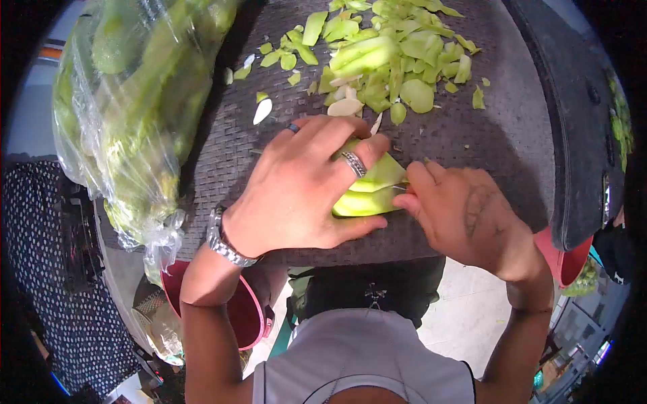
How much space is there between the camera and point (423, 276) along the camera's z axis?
455 millimetres

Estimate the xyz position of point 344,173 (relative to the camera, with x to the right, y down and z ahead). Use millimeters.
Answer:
(16, -20, 149)

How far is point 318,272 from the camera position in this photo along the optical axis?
0.470 meters

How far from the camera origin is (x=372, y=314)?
0.356 m

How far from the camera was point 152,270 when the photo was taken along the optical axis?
90.5 centimetres

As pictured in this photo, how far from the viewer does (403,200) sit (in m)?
0.200

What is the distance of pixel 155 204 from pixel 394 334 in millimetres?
426

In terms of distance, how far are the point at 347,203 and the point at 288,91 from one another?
18.9 cm

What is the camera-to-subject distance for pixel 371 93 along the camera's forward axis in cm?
22.8

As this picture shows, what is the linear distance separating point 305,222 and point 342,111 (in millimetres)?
158

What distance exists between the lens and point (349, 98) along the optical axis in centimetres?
24.1

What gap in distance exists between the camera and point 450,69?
0.678 feet

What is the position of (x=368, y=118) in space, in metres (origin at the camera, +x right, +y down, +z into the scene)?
(0.060, -0.107, 0.251)

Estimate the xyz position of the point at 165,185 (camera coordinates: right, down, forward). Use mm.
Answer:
(-215, -21, 225)

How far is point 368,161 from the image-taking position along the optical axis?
14.8cm
